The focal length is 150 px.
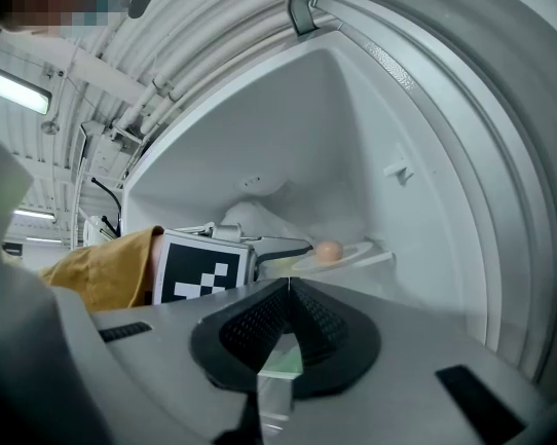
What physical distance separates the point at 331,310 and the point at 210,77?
1358mm

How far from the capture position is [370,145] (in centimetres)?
14.2

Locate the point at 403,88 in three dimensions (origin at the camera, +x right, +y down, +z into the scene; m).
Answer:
(0.081, -0.086, 0.061)

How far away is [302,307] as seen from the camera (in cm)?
9.3

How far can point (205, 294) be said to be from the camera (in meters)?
0.08

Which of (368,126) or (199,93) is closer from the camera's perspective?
(368,126)

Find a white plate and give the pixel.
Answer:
[362, 252]

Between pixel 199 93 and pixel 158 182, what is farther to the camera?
pixel 199 93

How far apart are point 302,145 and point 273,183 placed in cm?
13.0

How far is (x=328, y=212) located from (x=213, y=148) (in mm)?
391

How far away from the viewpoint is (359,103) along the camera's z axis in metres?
0.12

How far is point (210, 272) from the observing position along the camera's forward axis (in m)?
0.09

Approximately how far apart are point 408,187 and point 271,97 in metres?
0.17

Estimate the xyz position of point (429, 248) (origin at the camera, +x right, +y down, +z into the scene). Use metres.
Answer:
(0.117, 0.023, 0.092)

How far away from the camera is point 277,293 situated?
0.10 meters

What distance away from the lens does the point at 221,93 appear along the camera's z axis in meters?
0.14

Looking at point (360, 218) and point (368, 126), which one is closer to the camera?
point (368, 126)

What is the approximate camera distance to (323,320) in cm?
7.4
